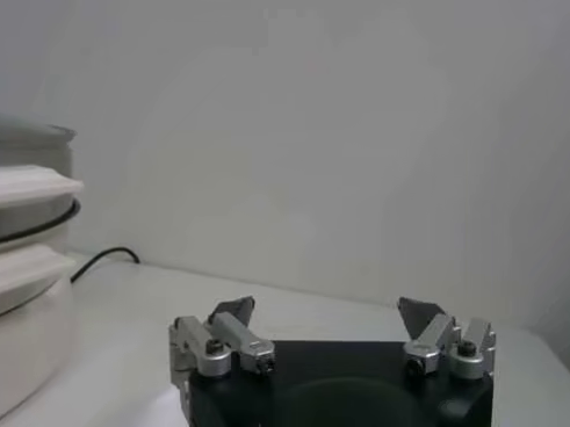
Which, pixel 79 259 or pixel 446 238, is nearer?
pixel 446 238

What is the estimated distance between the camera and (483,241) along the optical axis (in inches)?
19.76

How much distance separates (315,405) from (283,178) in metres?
0.449

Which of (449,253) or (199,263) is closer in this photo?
(449,253)

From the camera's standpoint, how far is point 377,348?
0.523ft

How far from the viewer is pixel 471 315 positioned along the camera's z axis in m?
0.527

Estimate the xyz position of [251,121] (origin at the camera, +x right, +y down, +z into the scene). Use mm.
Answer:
(-48, -133, 555)

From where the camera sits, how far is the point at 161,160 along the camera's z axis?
0.603m

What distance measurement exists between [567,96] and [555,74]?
0.031m

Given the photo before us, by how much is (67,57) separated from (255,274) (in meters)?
0.447

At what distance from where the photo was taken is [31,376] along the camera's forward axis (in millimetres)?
323

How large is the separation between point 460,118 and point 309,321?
330 millimetres

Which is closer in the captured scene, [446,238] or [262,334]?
[262,334]

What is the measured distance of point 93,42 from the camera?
59.6cm

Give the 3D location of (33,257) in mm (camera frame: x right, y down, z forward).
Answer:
(-180, 31, 283)

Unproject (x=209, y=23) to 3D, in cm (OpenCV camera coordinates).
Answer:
(-10.6, -26.9, 54.6)

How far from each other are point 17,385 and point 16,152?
182mm

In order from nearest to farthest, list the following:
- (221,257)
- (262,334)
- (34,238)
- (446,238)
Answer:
(34,238) → (262,334) → (446,238) → (221,257)

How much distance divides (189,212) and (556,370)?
53.5 centimetres

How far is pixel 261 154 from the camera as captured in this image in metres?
0.560

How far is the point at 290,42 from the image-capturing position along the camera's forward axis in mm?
521

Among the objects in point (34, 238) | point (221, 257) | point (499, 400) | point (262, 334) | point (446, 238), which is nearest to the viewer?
point (34, 238)

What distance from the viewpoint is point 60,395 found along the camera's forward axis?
34.3 centimetres
